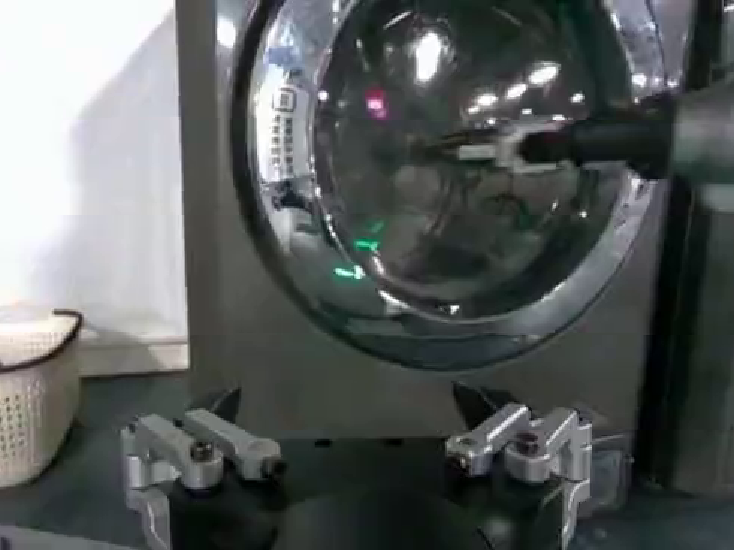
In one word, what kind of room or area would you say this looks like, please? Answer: Laundry
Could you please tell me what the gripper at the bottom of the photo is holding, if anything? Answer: Nothing, it's empty
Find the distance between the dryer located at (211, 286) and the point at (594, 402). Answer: 59.6 centimetres
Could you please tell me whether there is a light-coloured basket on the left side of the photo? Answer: Yes, there is
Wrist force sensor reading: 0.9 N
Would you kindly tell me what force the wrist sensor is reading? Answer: The wrist force sensor is reading 0.9 N.
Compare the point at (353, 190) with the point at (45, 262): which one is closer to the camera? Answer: the point at (353, 190)
